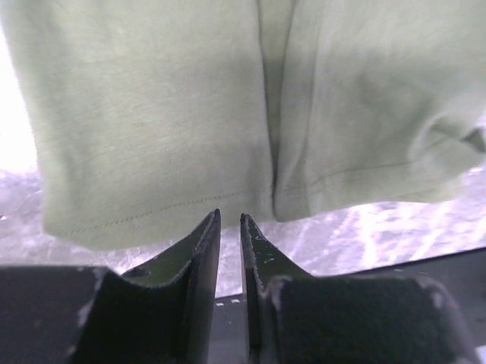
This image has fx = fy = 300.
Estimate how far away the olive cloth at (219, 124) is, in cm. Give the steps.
True size: about 23.9 cm
Endpoints: (32, 124), (475, 124)
Size in pixels = 475 - 32 = 443 px
Depth = focal length * true size / size in pixels = 300 * 23.9 / 443 = 16.2 cm
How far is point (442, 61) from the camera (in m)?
0.171
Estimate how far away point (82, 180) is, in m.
0.141
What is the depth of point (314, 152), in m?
0.173
